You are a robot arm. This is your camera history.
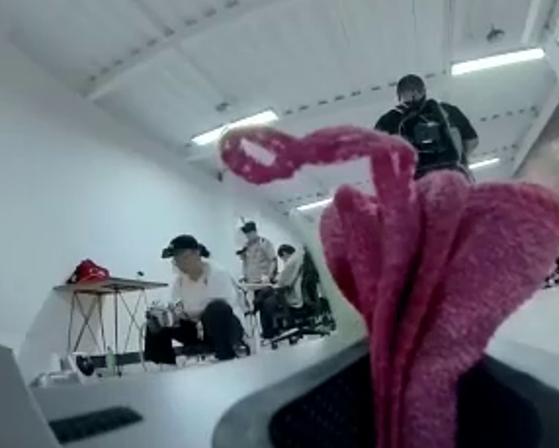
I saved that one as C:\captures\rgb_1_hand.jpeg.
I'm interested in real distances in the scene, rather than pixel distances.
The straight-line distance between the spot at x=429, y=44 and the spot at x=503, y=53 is 2.8 feet.
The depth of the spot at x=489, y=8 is 6.4 feet.
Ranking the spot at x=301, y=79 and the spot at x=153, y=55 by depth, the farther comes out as the spot at x=301, y=79.
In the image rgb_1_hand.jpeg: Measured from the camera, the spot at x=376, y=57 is 9.6 feet away.
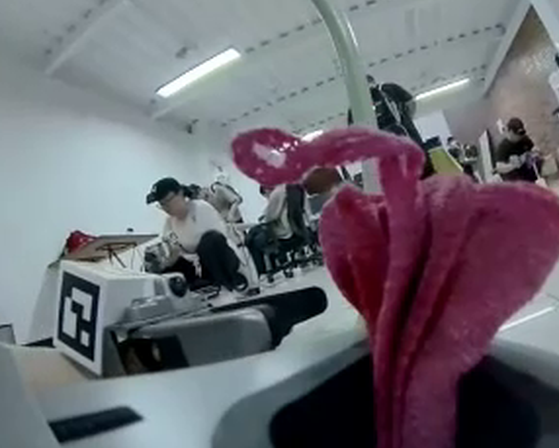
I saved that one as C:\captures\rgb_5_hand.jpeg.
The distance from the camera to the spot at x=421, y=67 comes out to 14.7 feet.
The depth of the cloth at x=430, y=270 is 0.2 feet.
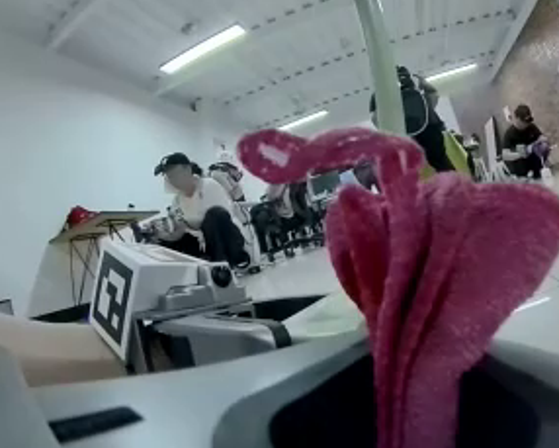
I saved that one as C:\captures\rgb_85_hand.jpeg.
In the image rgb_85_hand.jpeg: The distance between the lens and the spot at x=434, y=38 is 12.9 feet.
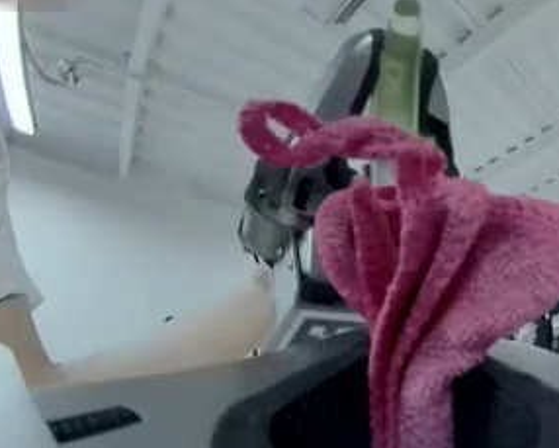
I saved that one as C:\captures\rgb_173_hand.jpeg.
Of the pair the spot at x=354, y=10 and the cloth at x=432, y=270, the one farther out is the spot at x=354, y=10.
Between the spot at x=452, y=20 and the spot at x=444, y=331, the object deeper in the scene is the spot at x=452, y=20.
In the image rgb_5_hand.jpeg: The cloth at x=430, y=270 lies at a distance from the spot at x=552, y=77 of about 13.8 feet.
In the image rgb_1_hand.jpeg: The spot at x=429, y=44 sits 8.5 feet from the camera.
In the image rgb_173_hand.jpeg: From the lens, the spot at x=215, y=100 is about 7.7 feet away.
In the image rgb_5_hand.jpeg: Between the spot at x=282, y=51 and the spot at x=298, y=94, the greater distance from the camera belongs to the spot at x=298, y=94.
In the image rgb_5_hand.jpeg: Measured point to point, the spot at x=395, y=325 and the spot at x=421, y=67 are 19.1 feet apart.
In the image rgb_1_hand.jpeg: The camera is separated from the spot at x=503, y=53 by 6.8 feet.
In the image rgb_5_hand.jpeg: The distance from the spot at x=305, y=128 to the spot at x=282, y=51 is 8.6 feet.
